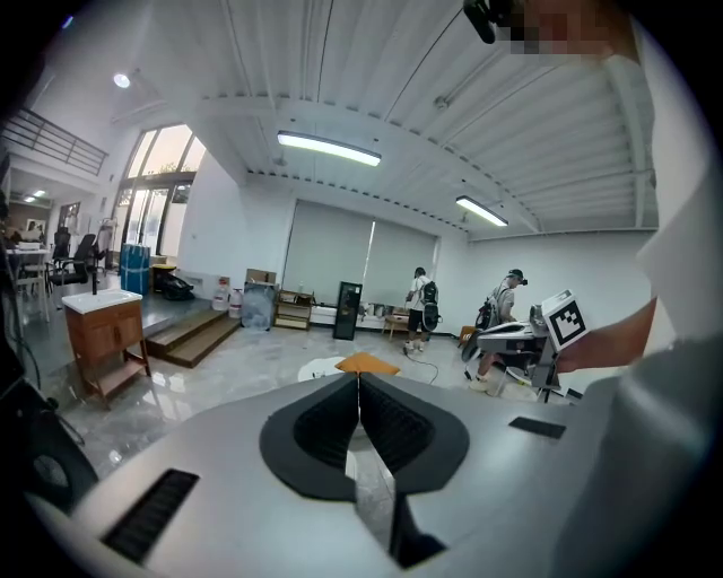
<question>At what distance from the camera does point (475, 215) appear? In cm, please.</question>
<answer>308.4 centimeters.</answer>
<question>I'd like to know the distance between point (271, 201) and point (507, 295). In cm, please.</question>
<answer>417.5 centimeters.</answer>
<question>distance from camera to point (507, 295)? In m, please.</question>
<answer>1.655 meters.</answer>
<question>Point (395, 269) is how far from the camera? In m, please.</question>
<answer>3.956 meters.</answer>
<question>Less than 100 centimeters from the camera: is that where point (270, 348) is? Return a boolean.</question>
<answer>False</answer>
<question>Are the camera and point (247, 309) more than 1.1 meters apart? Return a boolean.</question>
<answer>True</answer>
